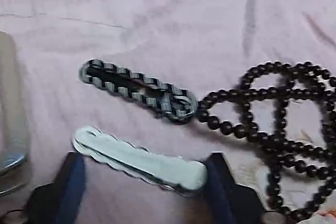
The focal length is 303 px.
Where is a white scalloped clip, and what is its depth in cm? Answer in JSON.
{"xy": [140, 157], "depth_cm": 11.6}
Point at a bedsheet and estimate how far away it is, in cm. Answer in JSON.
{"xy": [189, 8], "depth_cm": 17.2}
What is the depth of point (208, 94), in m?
0.139
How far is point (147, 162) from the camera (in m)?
0.115
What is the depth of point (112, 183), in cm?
11.2
